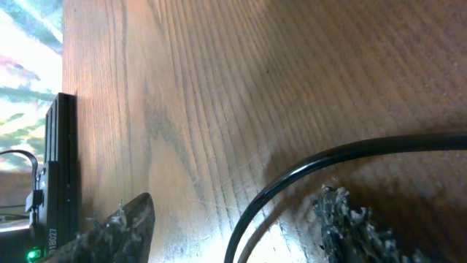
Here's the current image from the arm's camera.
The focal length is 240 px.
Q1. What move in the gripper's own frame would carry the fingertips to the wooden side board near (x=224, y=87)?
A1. 0.005 metres to the left, 0.034 metres up, 0.073 metres forward

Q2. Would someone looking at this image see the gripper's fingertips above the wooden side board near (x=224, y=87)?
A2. no

